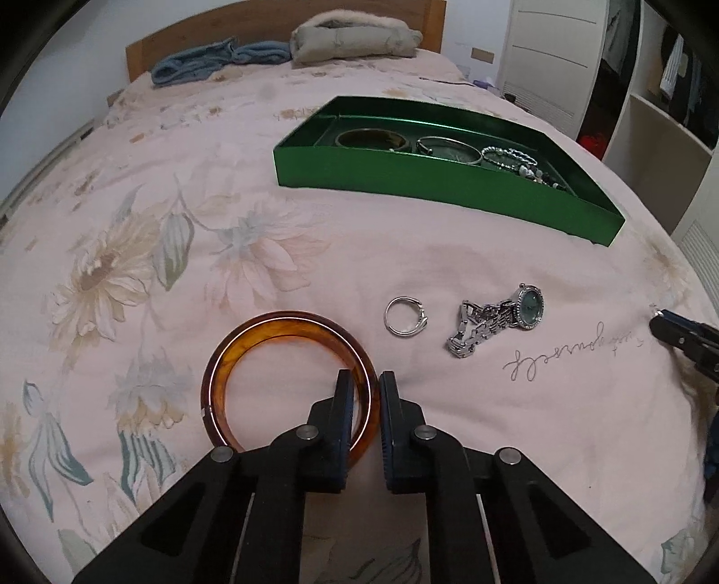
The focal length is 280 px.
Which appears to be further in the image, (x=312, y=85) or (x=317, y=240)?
(x=312, y=85)

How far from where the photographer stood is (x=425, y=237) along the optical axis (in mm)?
159

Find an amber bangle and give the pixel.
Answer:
(269, 324)

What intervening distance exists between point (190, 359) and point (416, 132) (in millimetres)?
322

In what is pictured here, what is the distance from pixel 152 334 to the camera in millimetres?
111

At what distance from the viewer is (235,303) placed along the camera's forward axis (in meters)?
0.125

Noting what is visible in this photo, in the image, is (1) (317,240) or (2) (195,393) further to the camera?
(1) (317,240)

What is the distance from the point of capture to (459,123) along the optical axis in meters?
0.299

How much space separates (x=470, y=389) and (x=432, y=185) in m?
0.138

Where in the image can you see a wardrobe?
(651,134)

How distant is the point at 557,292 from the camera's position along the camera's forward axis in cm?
14.1

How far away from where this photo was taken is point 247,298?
127 mm

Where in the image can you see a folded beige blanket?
(354, 35)

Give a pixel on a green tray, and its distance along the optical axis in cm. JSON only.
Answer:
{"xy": [404, 179], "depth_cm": 17.6}

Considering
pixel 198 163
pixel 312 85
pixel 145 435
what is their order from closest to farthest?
pixel 145 435, pixel 198 163, pixel 312 85

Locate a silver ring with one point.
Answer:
(404, 316)

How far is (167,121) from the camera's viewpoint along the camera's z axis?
0.394m

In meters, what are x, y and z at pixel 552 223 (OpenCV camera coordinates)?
(0.150, -0.067, 0.179)

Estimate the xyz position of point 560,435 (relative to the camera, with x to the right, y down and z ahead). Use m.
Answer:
(0.090, 0.059, 0.094)

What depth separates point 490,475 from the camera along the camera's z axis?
62mm

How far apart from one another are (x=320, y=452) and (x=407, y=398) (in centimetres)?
4.6

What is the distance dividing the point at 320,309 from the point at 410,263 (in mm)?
54

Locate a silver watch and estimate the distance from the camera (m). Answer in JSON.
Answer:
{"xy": [499, 321], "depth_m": 0.127}
